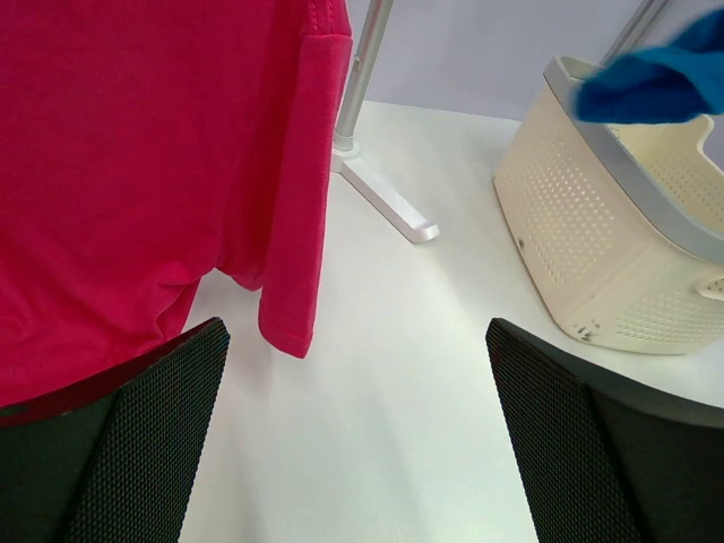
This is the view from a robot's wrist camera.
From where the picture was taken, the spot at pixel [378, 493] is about 0.340 m away.
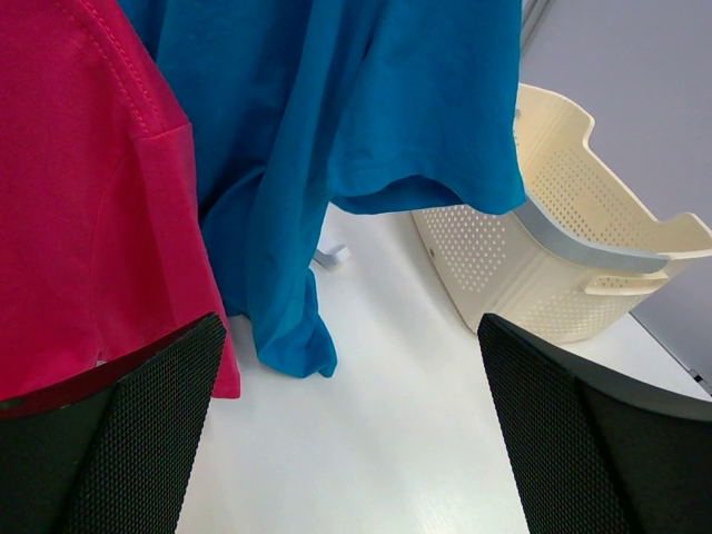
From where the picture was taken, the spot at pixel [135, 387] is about 0.092 m away.
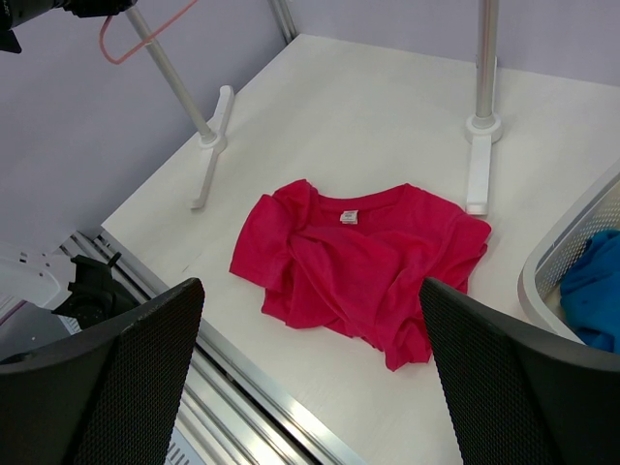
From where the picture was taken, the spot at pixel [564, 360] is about 0.069 m away.
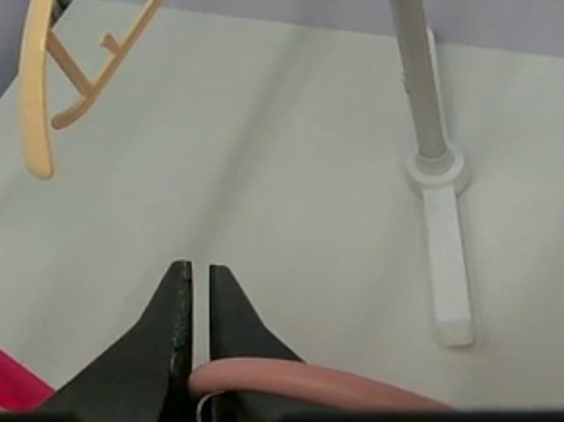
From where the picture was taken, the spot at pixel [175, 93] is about 0.909 m away.
